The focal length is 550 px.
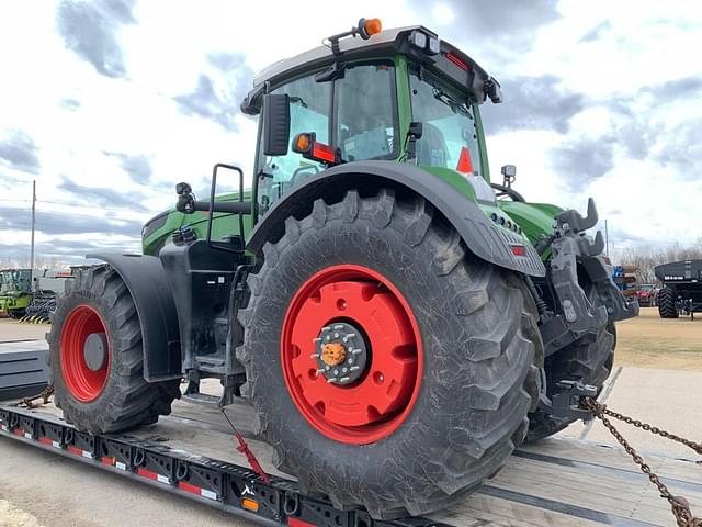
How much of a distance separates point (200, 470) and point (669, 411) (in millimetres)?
6374

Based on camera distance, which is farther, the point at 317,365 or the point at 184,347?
the point at 184,347

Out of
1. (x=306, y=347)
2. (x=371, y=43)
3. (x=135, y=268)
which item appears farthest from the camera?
(x=135, y=268)

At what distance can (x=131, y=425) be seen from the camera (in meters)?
4.41

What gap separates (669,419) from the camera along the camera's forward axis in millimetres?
6812

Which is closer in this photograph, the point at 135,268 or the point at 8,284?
the point at 135,268

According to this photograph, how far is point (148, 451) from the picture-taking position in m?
4.06

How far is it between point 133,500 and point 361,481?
2.16 meters

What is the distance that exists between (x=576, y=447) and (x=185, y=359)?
9.82 ft

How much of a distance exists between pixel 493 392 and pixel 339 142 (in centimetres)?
194

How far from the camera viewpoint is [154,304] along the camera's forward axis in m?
4.17

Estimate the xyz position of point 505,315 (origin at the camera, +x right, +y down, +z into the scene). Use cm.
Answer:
(70, 24, 254)

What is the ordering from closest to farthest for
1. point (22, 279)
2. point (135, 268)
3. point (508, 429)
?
point (508, 429)
point (135, 268)
point (22, 279)

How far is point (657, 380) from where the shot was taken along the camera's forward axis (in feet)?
32.2

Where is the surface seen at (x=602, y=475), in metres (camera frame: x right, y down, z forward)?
(1.61, 1.36, 3.55)

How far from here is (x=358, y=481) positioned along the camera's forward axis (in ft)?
8.77

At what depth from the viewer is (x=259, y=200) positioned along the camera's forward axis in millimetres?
4258

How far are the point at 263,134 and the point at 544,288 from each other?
2.20 meters

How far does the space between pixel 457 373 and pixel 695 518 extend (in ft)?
4.57

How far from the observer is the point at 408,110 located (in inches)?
136

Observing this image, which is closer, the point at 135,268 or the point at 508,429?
the point at 508,429

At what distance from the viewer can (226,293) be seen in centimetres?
427

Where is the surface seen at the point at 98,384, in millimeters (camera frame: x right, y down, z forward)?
(-2180, 1045, 4781)
